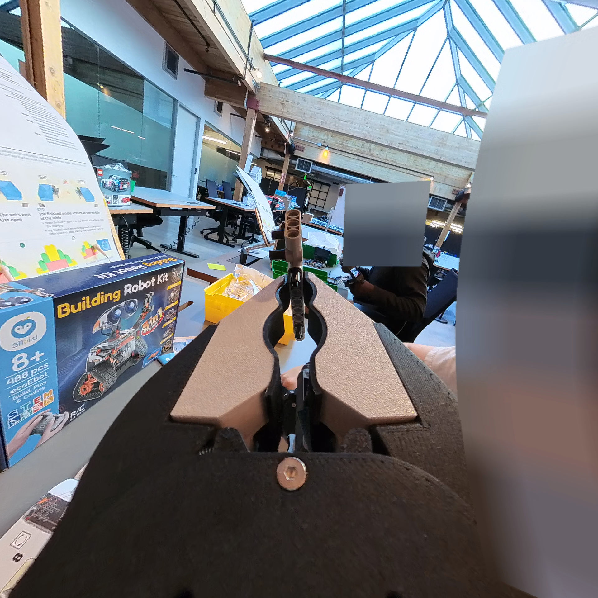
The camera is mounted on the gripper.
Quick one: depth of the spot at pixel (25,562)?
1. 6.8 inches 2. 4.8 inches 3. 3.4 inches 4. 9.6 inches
4
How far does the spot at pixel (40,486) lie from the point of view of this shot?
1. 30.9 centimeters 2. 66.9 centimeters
1
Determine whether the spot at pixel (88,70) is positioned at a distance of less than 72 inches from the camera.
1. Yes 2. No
2
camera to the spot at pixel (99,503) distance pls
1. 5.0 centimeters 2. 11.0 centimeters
1
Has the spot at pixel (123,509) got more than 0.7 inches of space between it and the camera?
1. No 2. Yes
2
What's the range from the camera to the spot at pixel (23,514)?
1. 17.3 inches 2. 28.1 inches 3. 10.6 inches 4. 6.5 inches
3
